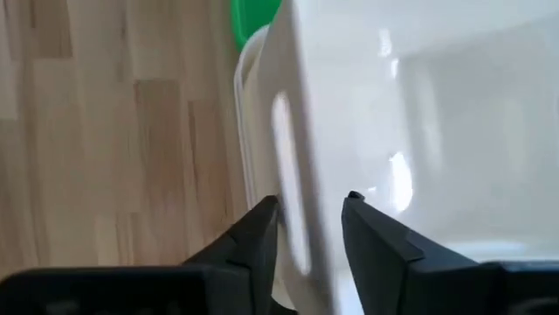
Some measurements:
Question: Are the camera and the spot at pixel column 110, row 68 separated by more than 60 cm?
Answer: no

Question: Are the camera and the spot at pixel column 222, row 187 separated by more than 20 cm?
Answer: yes

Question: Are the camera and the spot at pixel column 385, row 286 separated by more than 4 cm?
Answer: yes

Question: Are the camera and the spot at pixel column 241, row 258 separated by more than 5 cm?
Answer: yes

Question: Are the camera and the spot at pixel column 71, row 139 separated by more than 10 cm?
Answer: yes

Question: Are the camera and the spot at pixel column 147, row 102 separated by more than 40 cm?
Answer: no

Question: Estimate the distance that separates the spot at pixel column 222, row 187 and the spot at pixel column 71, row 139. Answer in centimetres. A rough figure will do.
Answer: 13 cm

